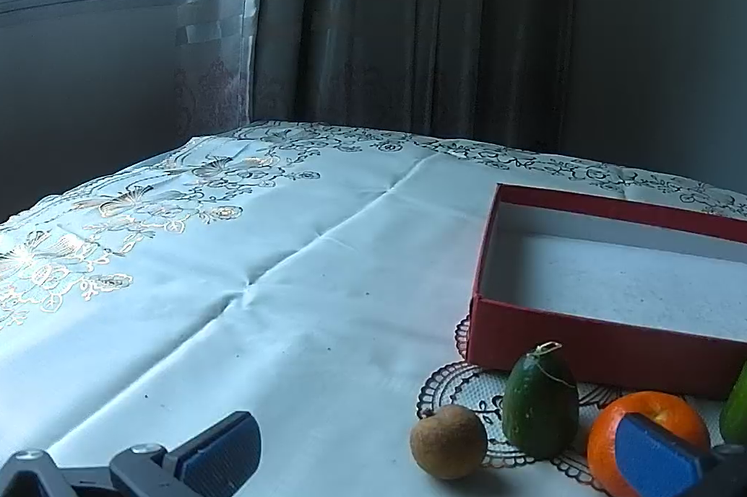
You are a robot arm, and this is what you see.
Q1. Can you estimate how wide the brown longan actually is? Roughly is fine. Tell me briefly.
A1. Approximately 1 inch.

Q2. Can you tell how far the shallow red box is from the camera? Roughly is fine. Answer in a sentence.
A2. It's about 9 inches away.

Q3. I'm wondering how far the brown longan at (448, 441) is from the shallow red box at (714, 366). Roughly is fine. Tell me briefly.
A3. About 5 inches.

